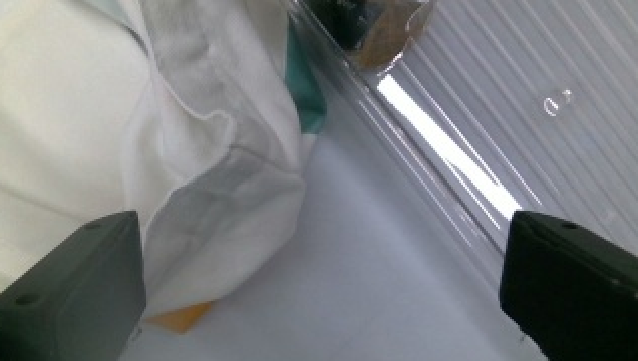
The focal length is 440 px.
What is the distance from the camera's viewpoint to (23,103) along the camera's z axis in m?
0.22

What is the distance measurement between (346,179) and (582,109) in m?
0.12

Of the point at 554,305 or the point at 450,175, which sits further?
the point at 450,175

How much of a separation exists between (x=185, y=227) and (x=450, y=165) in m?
0.14

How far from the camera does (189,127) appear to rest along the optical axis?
0.554ft

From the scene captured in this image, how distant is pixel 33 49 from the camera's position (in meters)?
0.22

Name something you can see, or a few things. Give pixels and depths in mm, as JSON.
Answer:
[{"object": "bag", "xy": [59, 115], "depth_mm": 225}]

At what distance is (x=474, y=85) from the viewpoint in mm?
223

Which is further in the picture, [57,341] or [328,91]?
[328,91]

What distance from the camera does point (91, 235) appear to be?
80 millimetres

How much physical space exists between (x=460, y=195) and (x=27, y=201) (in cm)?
22.0

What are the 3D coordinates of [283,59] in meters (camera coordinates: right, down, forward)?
(-0.015, -0.050, 0.183)

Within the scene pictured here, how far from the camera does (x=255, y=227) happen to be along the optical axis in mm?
171

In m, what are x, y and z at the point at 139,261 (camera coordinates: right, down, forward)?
(-0.039, 0.018, 0.090)

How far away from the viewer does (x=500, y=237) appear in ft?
0.76

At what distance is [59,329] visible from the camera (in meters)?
0.06

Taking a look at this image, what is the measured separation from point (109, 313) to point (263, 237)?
100mm

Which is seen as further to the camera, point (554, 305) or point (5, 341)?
point (554, 305)
